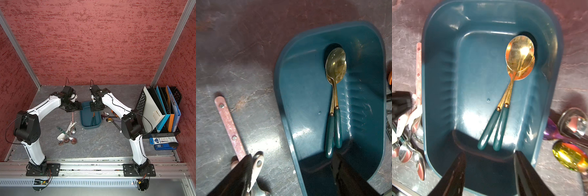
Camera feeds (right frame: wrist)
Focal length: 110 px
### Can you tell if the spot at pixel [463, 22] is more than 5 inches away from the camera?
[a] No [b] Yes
b

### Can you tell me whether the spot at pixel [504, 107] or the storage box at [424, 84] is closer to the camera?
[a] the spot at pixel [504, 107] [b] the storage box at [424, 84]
b

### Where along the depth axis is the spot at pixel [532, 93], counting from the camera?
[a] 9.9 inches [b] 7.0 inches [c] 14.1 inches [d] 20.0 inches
b

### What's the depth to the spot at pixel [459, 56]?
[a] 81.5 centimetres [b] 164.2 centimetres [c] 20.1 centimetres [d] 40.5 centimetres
c

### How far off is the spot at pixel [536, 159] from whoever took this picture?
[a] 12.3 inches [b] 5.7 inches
b

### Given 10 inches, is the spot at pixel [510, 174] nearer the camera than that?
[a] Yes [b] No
a

